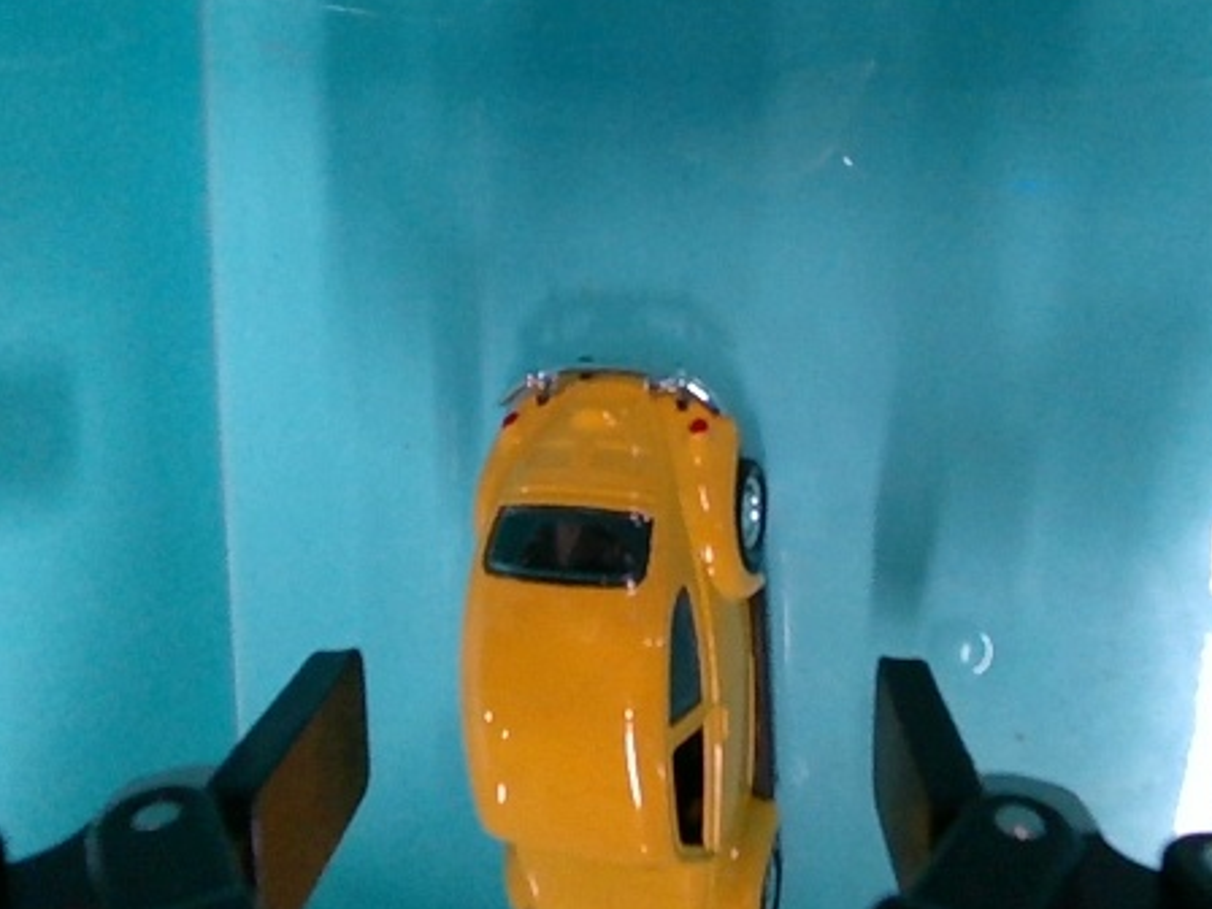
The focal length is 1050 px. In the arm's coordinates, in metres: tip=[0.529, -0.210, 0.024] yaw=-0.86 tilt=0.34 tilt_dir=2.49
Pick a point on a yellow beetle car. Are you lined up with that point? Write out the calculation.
Yellow beetle car: pixel (615, 677)
Spot straight below the gripper: (627, 696)
Gap right in the image ≈ 0.003 m
Gap up in the image ≈ 0.011 m
Image right, in the arm's axes = (cos(yaw), sin(yaw)) = (cos(-0.86), sin(-0.86)) = (0.652, -0.758)
Image up, in the arm's axes = (-sin(yaw), cos(yaw)) = (0.758, 0.652)
Move = gap right × image right + gap up × image up = 0.003 × (0.652, -0.758) + 0.011 × (0.758, 0.652) = (0.010, 0.005) m
Target = tip + move = (0.529, -0.210) + (0.010, 0.005) = (0.539, -0.205) m
Length of the move = √(0.010² + 0.005²) = 0.011 m
Lined up (within 0.02 m)? 0.011 < 0.02, so yes
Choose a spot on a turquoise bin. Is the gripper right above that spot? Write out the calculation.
Turquoise bin: pixel (1124, 342)
Spot straight below the gripper: (627, 696)
Gap right in the image ≈ 0.070 m
Gap up in the image ≈ 0.056 m
Image right, in the arm's axes = (cos(yaw), sin(yaw)) = (cos(-0.86), sin(-0.86)) = (0.652, -0.758)
Image up, in the arm's axes = (-sin(yaw), cos(yaw)) = (0.758, 0.652)
Move = gap right × image right + gap up × image up = 0.070 × (0.652, -0.758) + 0.056 × (0.758, 0.652) = (0.088, -0.017) m
Target = tip + move = (0.529, -0.210) + (0.088, -0.017) = (0.617, -0.227) m
Length of the move = √(0.088² + (-0.017)²) = 0.090 m
Lined up (within 0.02 m)? 0.090 ≥ 0.02, so no
